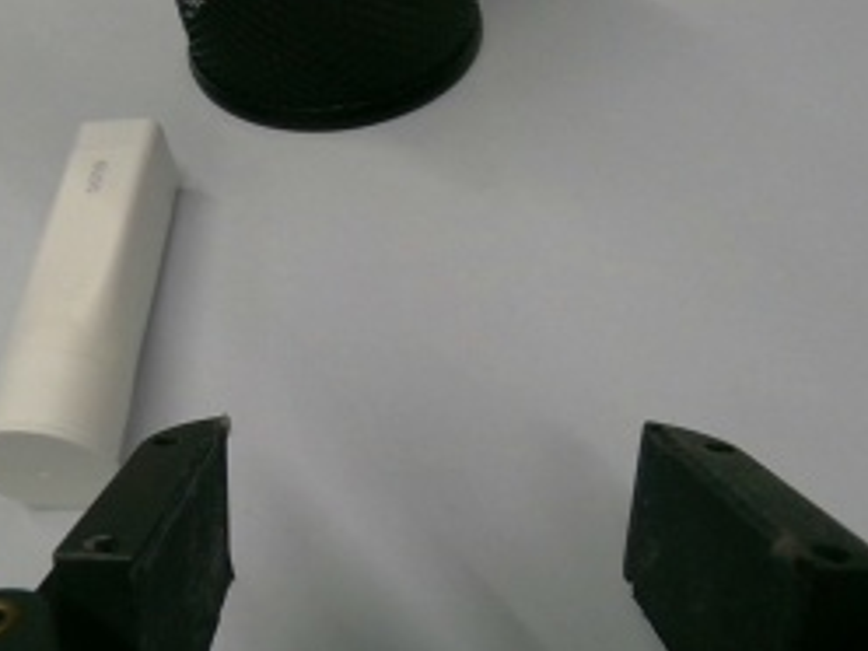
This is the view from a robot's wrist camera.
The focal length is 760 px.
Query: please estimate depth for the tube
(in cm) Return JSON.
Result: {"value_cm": 14.1}
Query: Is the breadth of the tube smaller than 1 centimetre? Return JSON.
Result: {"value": false}
